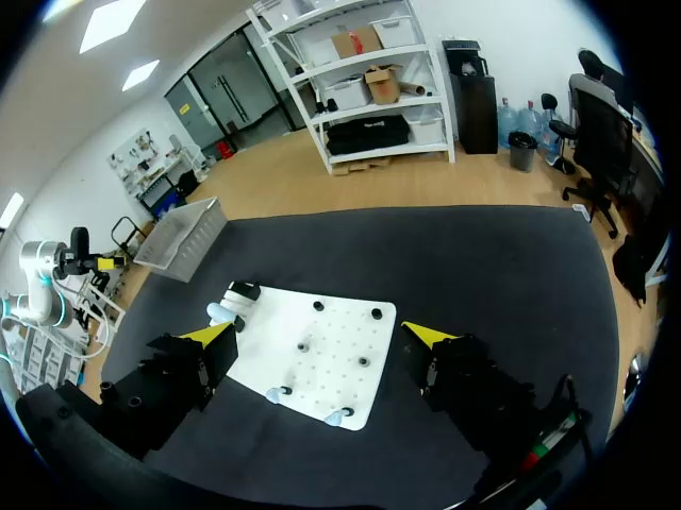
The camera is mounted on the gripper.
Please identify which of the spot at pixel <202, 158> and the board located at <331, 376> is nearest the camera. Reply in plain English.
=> The board located at <331, 376>, it seems.
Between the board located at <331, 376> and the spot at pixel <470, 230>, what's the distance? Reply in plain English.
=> 0.28 metres
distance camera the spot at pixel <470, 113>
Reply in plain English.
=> Looks like 1.29 metres.
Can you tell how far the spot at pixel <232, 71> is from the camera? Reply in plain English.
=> It's roughly 2.66 metres from the lens.
